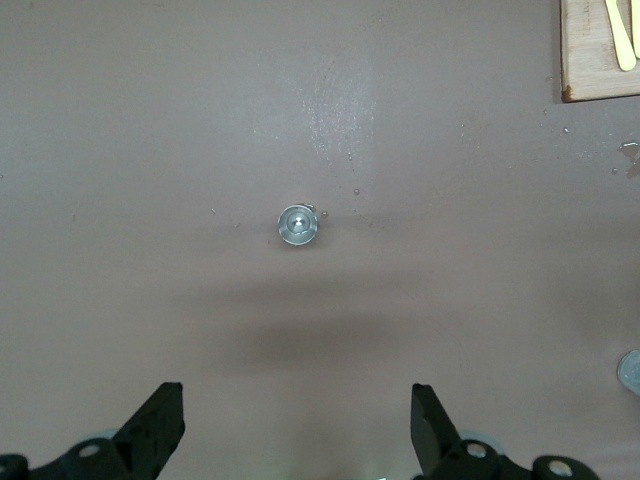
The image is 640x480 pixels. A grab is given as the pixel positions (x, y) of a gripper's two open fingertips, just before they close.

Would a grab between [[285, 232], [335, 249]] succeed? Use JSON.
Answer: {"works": false, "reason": "finger_hits_object"}

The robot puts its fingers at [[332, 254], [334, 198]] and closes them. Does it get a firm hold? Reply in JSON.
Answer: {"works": false, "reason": "misses"}

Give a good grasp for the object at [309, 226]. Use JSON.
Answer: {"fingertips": [[273, 214], [324, 230]]}

